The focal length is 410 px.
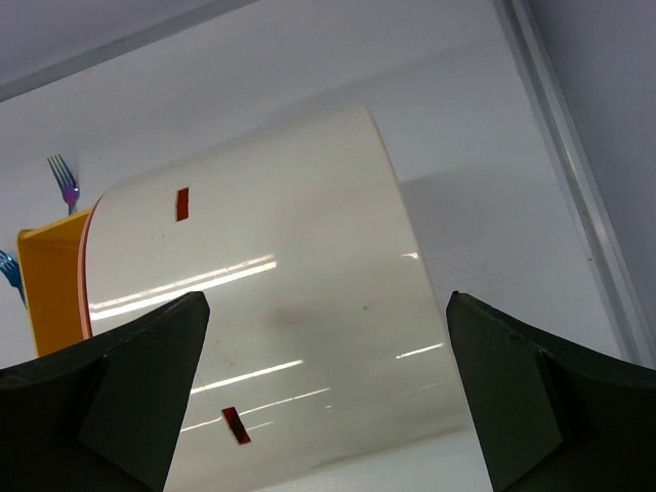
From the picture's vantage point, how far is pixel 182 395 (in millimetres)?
126

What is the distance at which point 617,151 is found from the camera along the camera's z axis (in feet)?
1.238

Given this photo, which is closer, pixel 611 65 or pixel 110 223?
pixel 110 223

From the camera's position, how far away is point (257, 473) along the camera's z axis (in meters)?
0.209

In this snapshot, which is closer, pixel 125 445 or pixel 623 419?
pixel 623 419

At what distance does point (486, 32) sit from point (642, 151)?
195 millimetres

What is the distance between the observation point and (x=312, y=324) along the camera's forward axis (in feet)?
0.589

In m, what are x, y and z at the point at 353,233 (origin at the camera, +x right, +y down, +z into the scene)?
(0.013, -0.005, 0.181)

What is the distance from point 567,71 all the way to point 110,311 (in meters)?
0.463

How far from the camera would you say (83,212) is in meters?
0.300

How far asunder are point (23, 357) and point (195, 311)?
49.5 cm

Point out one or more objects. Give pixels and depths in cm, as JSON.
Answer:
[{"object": "white cabinet", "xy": [268, 306], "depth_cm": 18.3}]

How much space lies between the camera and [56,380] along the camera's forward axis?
2.72 inches

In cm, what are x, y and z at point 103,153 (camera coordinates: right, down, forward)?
(-27.6, -11.4, 50.0)

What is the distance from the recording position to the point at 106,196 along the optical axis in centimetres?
23.0

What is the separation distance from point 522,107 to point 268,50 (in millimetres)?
290

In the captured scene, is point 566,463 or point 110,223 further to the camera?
point 110,223

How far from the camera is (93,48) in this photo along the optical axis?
520 mm
